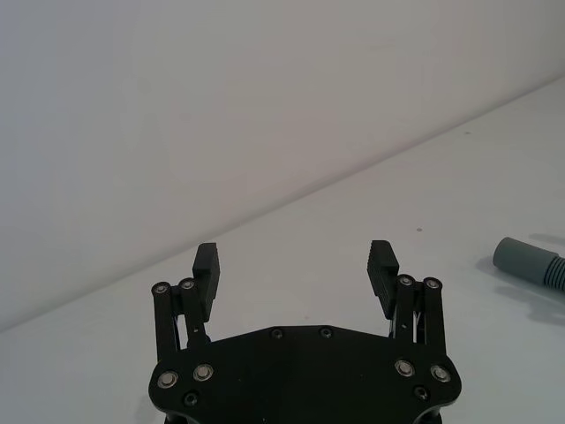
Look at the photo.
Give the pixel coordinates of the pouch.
I'd need a view that shows the pouch, and this one doesn't.
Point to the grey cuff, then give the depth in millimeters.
[529, 261], 278 mm
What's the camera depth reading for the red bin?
I can't spot any red bin.
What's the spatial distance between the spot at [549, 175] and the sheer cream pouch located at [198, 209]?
I can't find the sheer cream pouch in this picture.
